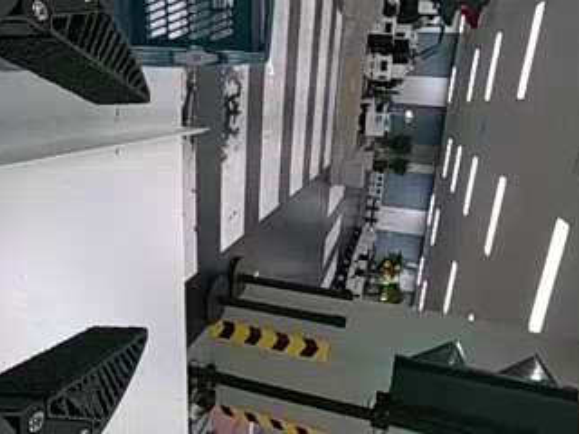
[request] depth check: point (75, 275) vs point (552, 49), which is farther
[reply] point (552, 49)
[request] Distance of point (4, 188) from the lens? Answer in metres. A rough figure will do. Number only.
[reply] 0.3
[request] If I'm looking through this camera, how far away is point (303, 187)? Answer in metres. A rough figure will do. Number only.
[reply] 4.8
